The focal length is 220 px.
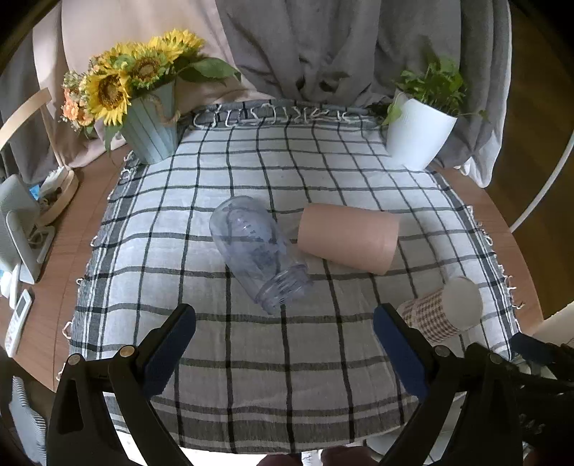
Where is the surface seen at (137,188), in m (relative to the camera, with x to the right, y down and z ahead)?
(-0.275, -0.103, 0.338)

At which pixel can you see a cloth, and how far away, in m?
(254,173), 0.360 m

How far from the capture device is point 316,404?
176 millimetres

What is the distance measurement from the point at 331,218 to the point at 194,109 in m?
0.446

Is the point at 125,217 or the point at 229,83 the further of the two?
the point at 229,83

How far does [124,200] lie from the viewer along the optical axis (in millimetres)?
320

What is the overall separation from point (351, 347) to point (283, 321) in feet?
0.263

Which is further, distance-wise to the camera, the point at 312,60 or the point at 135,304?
the point at 312,60

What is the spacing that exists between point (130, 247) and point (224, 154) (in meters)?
0.244

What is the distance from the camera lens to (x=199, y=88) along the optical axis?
0.383 m

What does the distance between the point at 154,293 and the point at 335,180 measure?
12.77 inches

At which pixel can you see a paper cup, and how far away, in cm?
[442,308], 15.2 cm

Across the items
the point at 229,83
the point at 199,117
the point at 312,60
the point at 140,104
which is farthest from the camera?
the point at 199,117

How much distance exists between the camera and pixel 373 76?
0.397 metres

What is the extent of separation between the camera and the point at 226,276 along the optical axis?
0.835ft

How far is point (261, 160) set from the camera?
0.382 m

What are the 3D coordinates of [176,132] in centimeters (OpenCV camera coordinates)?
(-23.1, -23.7, 38.7)

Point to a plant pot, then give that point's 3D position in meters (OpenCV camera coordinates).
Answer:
(415, 138), at (0.256, -0.205, 0.340)

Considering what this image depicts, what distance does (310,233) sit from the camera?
23.6cm

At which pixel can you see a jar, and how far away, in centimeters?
[257, 251], 21.1 centimeters

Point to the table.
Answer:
(83,229)

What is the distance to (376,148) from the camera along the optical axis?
434 mm

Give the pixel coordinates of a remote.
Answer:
(16,321)
